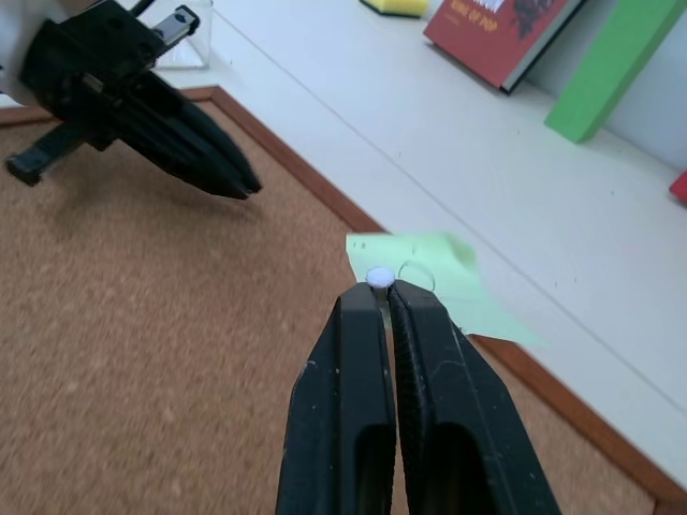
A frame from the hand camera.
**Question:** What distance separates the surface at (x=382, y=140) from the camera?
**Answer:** 14.5 in

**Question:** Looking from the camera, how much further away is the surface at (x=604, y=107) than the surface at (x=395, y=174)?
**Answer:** 5.1 in

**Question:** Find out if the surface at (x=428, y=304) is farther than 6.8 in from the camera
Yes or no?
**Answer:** no

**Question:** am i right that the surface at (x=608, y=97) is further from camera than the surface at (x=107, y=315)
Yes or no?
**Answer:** yes

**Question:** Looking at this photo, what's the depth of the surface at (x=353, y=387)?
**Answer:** 2.5 in

